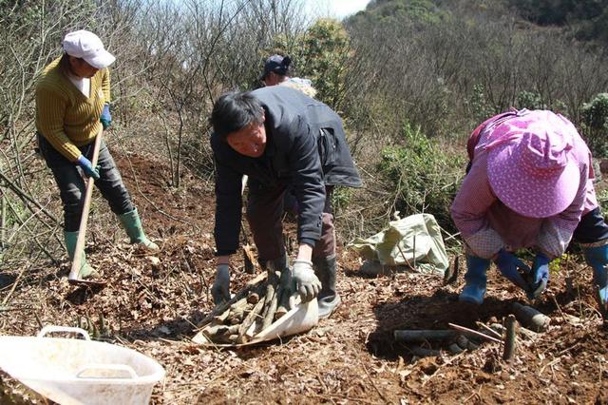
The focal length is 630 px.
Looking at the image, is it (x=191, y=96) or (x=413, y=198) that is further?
(x=191, y=96)

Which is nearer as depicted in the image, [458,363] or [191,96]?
[458,363]

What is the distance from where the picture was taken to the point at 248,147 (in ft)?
10.4

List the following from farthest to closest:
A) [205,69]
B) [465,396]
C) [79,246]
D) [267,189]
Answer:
[205,69], [79,246], [267,189], [465,396]

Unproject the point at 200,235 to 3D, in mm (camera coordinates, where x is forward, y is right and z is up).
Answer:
(6160, -1004, -319)

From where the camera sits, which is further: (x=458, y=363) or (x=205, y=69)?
(x=205, y=69)

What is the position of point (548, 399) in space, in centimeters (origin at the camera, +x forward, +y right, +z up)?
(279, 108, -87)

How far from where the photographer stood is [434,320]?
3.70m

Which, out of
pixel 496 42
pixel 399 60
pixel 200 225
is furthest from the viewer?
pixel 496 42

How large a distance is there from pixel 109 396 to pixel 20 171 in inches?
144

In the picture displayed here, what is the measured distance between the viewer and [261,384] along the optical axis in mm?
2994

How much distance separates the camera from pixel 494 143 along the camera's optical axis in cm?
322

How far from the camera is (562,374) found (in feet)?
9.90

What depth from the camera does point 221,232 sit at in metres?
3.64

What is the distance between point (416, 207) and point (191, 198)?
9.69 feet

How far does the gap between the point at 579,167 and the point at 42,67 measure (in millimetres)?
6291

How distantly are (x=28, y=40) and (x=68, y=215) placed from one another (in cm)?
373

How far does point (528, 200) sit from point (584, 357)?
32.2 inches

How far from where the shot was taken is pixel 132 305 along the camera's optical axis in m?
4.54

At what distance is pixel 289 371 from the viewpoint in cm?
314

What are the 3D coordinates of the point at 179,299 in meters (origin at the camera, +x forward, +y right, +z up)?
(4.58, -0.90, -0.70)

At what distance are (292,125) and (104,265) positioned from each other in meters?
2.58

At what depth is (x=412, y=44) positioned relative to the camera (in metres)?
20.7
